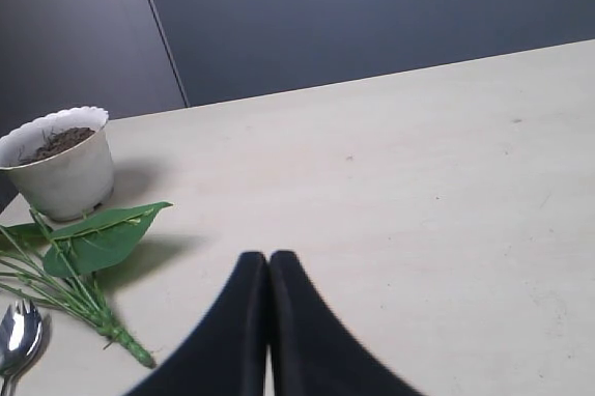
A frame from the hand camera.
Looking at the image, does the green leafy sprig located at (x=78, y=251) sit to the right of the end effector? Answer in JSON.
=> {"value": false}
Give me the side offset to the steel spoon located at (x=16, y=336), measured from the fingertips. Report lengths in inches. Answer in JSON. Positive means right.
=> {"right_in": -7.6}
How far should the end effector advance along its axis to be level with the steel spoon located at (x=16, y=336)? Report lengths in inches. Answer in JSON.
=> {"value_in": 9.0}
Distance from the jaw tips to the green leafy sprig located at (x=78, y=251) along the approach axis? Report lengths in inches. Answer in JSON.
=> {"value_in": 11.4}
